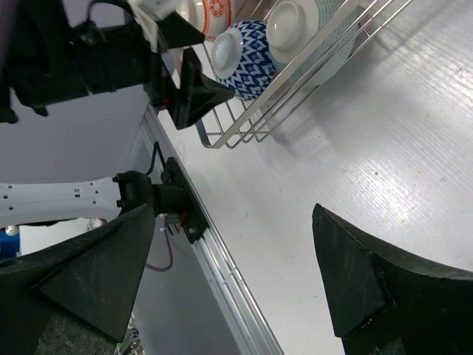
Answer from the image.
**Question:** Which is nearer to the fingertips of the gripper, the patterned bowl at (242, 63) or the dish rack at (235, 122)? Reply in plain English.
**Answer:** The answer is the dish rack.

